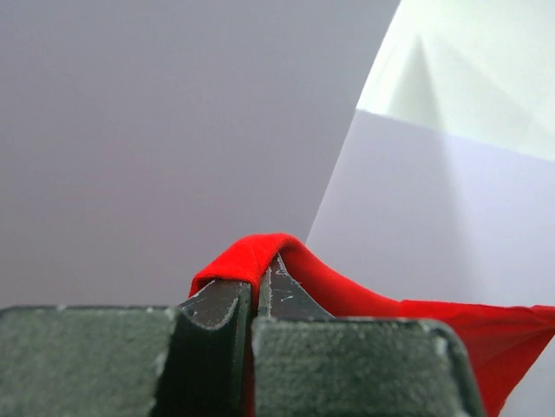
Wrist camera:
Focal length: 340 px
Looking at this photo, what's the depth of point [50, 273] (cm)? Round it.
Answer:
Maybe 54cm.
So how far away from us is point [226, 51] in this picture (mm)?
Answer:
It's about 655mm away.
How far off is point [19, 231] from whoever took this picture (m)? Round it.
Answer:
Somewhere near 0.49m.
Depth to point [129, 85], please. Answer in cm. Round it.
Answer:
55cm from the camera.
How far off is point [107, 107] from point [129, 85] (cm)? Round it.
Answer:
Somewhere around 5cm.
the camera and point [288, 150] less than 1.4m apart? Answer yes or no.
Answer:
yes
